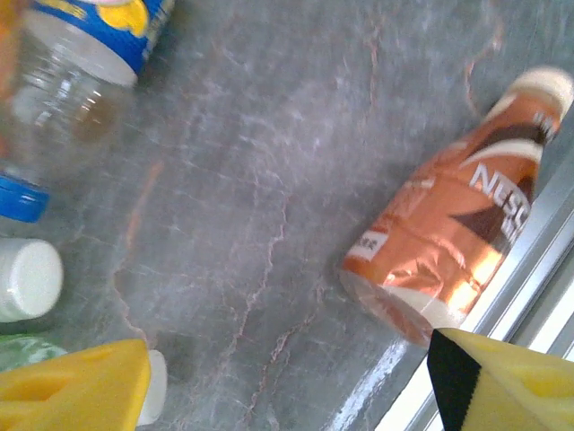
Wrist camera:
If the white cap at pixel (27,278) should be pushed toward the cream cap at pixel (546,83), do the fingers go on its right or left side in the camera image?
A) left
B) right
A
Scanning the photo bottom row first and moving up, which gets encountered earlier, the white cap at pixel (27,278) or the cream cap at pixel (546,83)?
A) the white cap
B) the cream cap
A
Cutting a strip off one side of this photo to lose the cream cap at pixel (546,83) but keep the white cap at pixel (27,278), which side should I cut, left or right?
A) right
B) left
A
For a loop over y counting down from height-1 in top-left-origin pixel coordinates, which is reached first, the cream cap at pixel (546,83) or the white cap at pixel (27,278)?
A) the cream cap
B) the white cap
B
